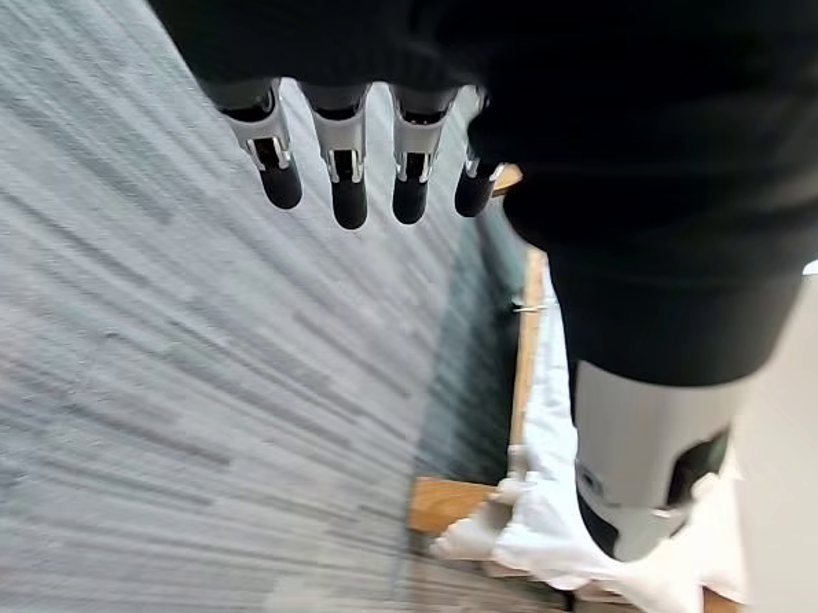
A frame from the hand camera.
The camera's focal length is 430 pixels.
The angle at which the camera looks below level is 34 deg.
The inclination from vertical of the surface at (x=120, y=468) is 90 deg.
